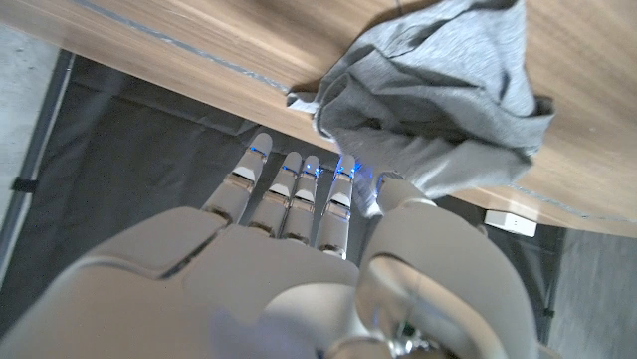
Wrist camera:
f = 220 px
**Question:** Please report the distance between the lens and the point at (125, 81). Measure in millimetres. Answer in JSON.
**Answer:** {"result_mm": 503}

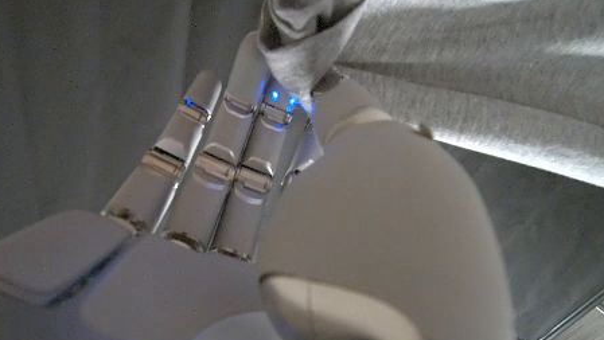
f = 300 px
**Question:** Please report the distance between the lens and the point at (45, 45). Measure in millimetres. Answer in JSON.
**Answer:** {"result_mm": 358}

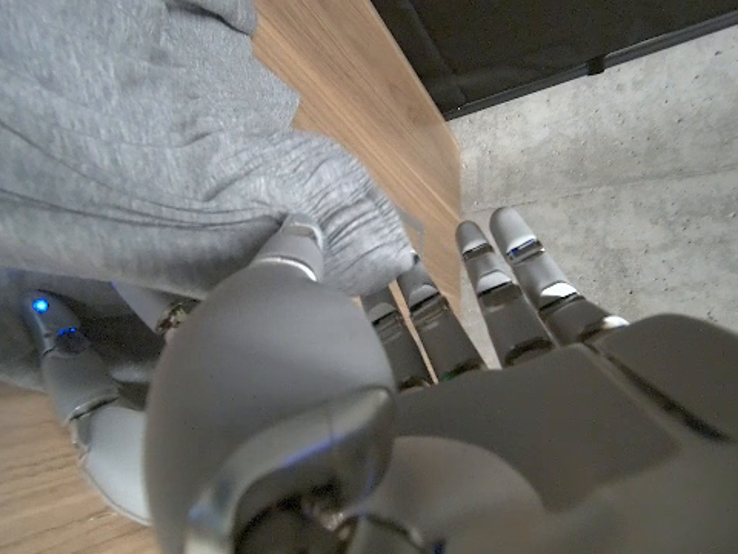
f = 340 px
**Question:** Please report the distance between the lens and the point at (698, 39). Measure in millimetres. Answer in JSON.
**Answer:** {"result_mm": 601}

